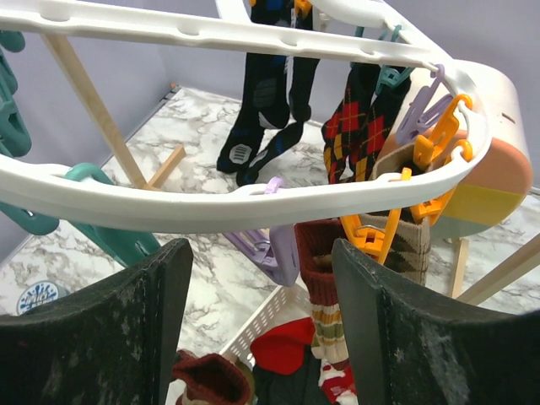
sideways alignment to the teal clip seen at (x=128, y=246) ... left by 4.9 cm
